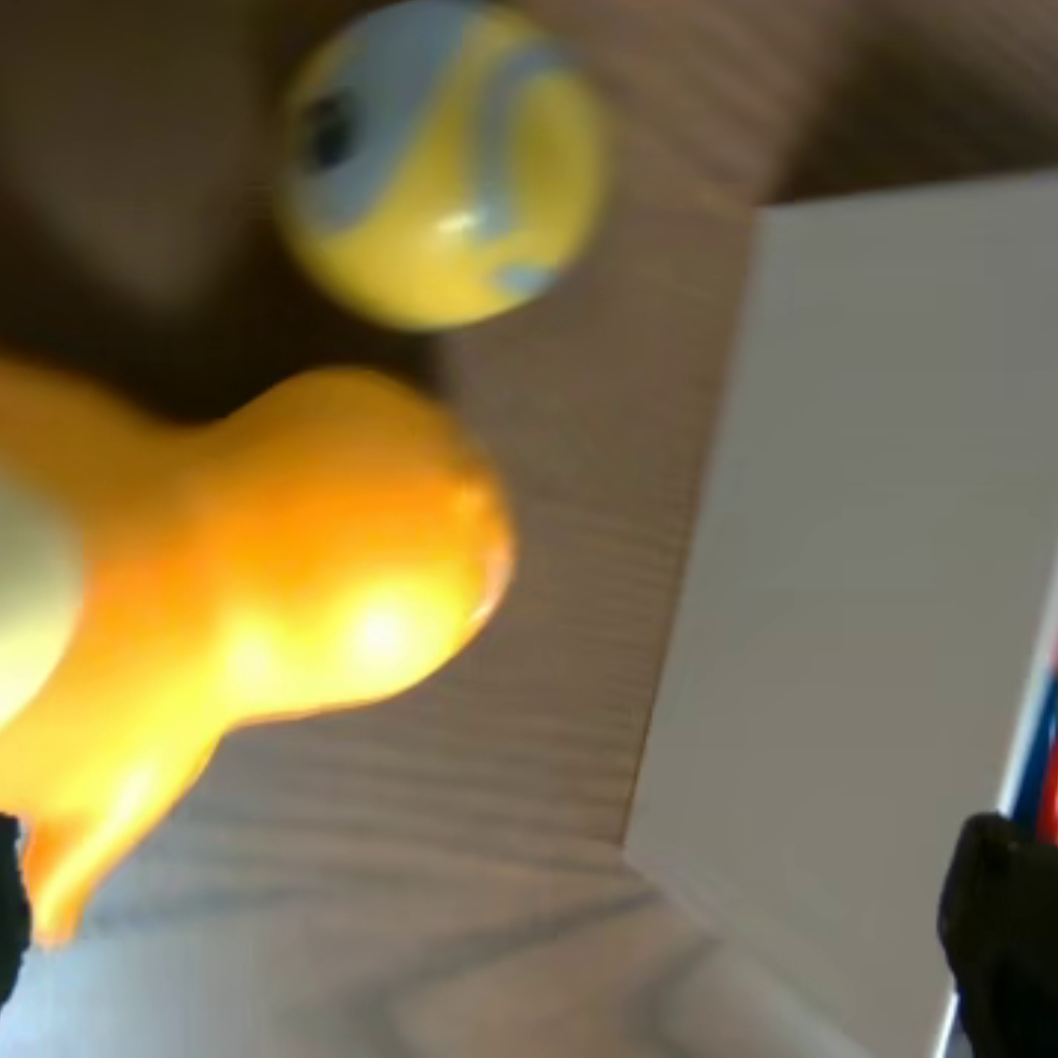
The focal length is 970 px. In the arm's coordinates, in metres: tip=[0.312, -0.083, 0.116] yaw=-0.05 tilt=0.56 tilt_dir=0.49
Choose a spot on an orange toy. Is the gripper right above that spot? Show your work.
Orange toy: at (111, 626)
Where the gripper would land: (254, 662)
Gap right in the picture ≈ -0.023 m
Gap up in the picture ≈ 0.010 m
Picture right, in the arm's axes = (cos(yaw), sin(yaw)) = (cos(-0.05), sin(-0.05)) = (0.999, -0.050)
Picture up, in the arm's axes = (-sin(yaw), cos(yaw)) = (0.050, 0.999)
Move = gap right * picture right + gap up * picture up = -0.023 * (0.999, -0.050) + 0.010 * (0.050, 0.999) = (-0.022, 0.011) m
New position = tip + move = (0.312, -0.083) + (-0.022, 0.011) = (0.290, -0.072) m
Distance to move = sqrt((-0.022)^2 + 0.011^2) = 0.025 m
Lined up (within 0.02 m)? 0.025 >= 0.02, so no
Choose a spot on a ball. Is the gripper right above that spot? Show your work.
Ball: at (440, 158)
Where the gripper would land: (254, 662)
Gap right in the picture ≈ 0.032 m
Gap up in the picture ≈ 0.081 m
Picture right, in the arm's axes = (cos(yaw), sin(yaw)) = (cos(-0.05), sin(-0.05)) = (0.999, -0.050)
Picture up, in the arm's axes = (-sin(yaw), cos(yaw)) = (0.050, 0.999)
Move = gap right * picture right + gap up * picture up = 0.032 * (0.999, -0.050) + 0.081 * (0.050, 0.999) = (0.036, 0.079) m
New position = tip + move = (0.312, -0.083) + (0.036, 0.079) = (0.348, -0.004) m
Distance to move = sqrt(0.036^2 + 0.079^2) = 0.087 m
Lined up (within 0.02 m)? 0.087 >= 0.02, so no
